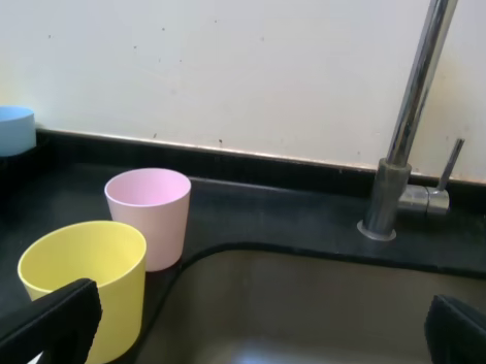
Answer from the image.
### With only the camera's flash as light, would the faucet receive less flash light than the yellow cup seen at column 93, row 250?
yes

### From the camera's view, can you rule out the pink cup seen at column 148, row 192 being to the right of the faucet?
yes

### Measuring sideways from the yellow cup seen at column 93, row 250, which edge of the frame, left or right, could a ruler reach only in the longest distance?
right

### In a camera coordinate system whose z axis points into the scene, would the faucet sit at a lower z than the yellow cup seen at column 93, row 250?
no

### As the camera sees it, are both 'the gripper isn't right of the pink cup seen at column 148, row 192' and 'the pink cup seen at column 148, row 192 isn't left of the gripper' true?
no

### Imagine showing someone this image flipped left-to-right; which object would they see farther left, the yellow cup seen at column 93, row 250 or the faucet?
the faucet

